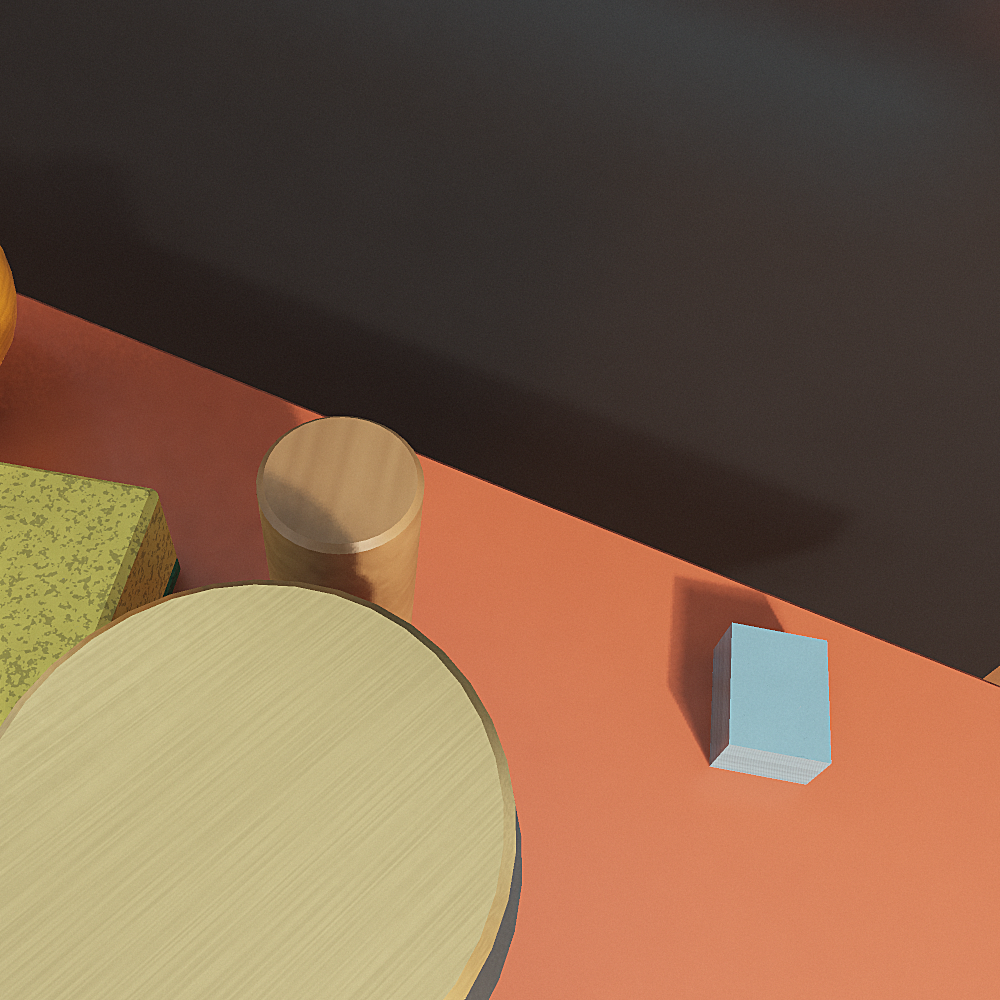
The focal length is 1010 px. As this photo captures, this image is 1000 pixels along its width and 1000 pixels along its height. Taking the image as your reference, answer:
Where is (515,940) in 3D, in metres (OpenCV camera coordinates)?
(0.004, 0.106, 0.244)

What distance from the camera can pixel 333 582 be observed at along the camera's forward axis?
0.207 metres

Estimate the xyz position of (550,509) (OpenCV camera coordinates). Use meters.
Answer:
(0.016, 0.003, 0.313)

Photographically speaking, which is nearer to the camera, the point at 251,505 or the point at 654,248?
the point at 251,505

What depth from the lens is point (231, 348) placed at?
0.635 meters

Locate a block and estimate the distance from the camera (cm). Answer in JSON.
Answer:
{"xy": [770, 704], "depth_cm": 26.6}

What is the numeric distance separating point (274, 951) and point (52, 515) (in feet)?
0.498

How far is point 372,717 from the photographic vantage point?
0.486 feet

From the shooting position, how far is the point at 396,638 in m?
0.155

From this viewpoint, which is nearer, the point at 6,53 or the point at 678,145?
the point at 678,145

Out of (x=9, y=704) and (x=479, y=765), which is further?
(x=9, y=704)

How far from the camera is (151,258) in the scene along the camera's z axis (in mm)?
595

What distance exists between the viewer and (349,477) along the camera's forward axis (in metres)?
0.205

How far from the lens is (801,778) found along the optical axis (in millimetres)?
270

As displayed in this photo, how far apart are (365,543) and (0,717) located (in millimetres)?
93

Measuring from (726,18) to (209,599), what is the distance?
30.4 cm

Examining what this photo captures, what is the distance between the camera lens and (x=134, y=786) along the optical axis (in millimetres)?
139

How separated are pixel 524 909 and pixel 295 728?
12.7cm
